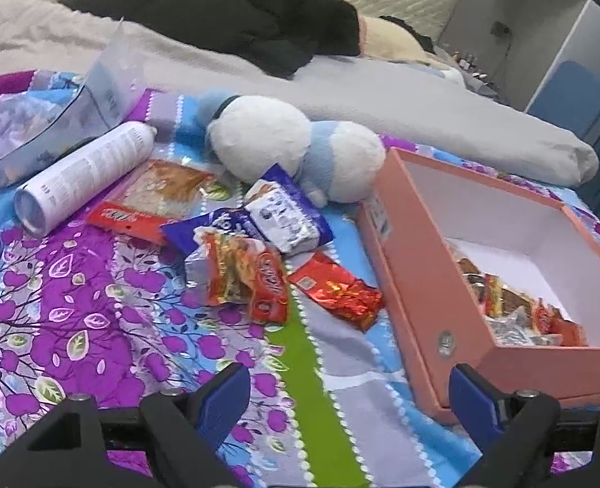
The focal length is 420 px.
Does this frame include the patterned bedspread?
yes
